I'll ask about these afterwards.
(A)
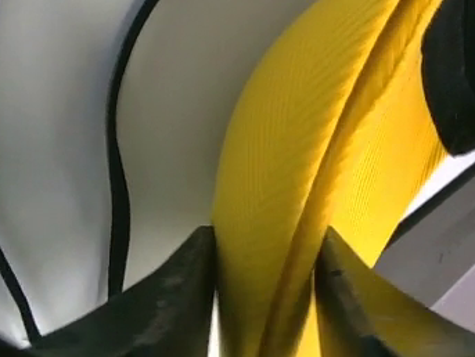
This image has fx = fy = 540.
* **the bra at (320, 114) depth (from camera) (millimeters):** 117
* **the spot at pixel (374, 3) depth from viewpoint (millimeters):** 117
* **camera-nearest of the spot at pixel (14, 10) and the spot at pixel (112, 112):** spot at pixel (14, 10)
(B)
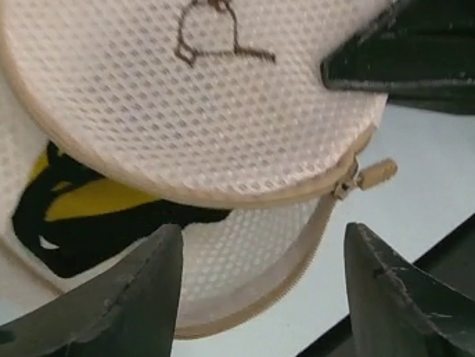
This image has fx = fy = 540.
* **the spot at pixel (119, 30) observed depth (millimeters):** 193
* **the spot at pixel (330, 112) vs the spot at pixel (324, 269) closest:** spot at pixel (330, 112)
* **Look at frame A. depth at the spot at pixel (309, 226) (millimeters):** 122
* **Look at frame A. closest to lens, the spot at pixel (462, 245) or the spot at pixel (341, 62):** spot at pixel (341, 62)
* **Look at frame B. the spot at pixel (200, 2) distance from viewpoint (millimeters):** 201
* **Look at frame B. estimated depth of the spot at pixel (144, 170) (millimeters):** 181
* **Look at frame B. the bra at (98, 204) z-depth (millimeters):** 208
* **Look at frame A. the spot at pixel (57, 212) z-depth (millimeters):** 136
